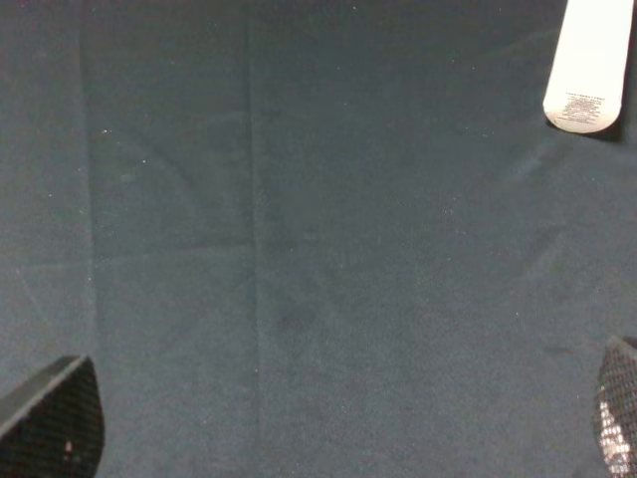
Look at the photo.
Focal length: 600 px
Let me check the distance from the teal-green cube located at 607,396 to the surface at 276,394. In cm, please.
I can't find the teal-green cube in this picture.
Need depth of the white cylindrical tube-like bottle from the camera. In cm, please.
The depth is 42.7 cm.
